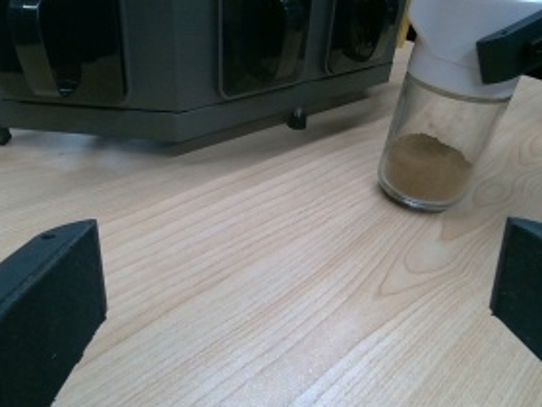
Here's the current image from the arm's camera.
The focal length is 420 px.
larger camera distance the surface at x=380, y=313 or the surface at x=422, y=49: the surface at x=422, y=49
the surface at x=482, y=125 distance from viewpoint: 10.5 inches
the surface at x=440, y=365 distance to camera: 7.7 inches
the surface at x=86, y=384 camera range: 6.4 inches
the surface at x=467, y=26 depth value: 9.2 inches
spatial distance the surface at x=86, y=384 to the surface at x=467, y=26: 10.1 inches
Euclidean the surface at x=440, y=365–the surface at x=482, y=125: 6.0 inches
the surface at x=4, y=39 z distance from camera: 10.4 inches
